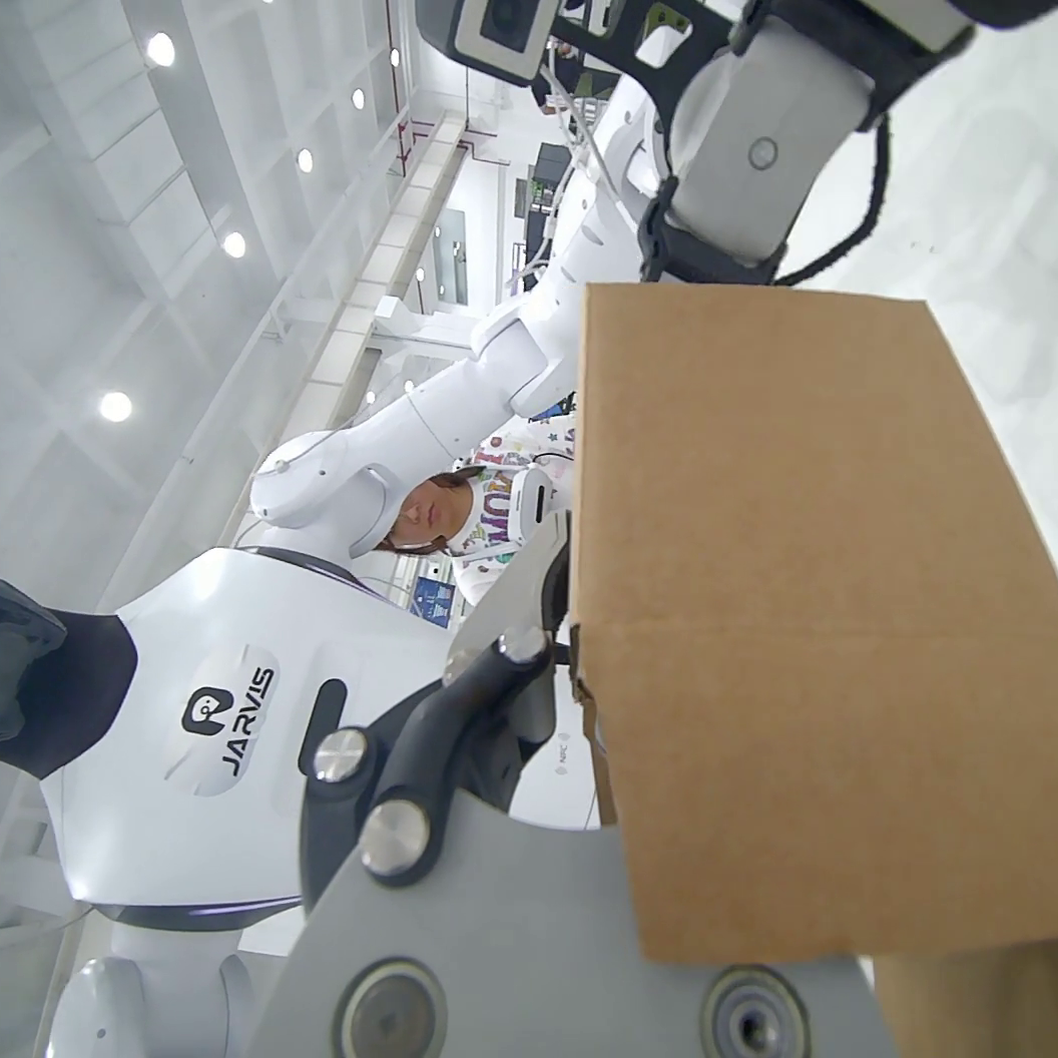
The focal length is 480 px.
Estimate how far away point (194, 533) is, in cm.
440.5
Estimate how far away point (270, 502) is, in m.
0.474
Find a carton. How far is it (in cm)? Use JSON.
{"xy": [811, 602], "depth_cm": 6.6}
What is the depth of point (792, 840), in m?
0.052
